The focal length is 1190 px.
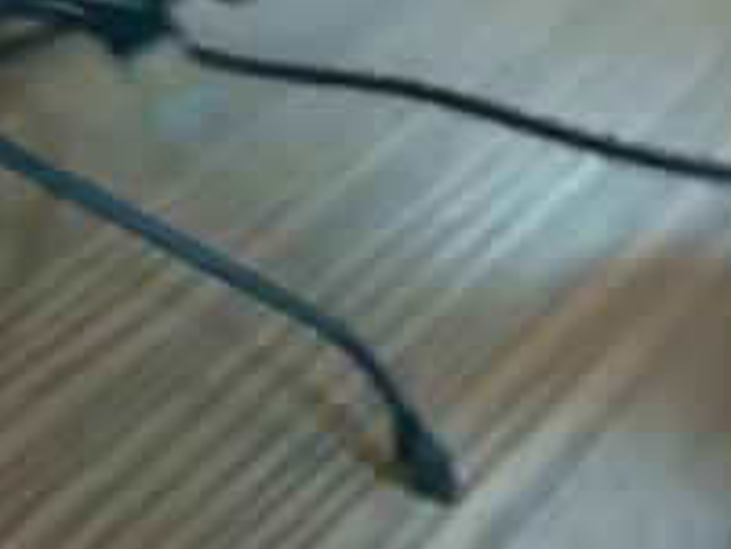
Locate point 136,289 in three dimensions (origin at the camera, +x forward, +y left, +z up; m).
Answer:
(0.250, 0.049, -0.003)

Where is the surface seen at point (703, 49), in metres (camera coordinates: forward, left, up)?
(0.371, -0.102, 0.070)

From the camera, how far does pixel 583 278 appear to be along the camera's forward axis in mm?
343

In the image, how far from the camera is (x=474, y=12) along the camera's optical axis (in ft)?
1.01

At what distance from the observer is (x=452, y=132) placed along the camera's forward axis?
1.004 feet

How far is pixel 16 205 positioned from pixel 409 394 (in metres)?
0.12

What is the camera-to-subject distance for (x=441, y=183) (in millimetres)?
305

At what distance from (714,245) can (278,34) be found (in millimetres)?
175

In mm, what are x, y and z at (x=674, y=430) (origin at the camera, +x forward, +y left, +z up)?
(376, -90, -45)

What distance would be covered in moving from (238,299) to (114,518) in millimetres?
54

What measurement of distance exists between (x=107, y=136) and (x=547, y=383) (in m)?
0.15

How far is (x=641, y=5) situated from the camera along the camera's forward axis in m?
0.35

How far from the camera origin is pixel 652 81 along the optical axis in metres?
0.36

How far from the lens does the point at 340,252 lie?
0.28 m

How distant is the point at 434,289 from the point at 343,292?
0.096 feet

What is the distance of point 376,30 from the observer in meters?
0.29

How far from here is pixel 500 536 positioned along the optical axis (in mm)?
330

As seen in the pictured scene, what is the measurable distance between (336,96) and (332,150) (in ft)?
0.04
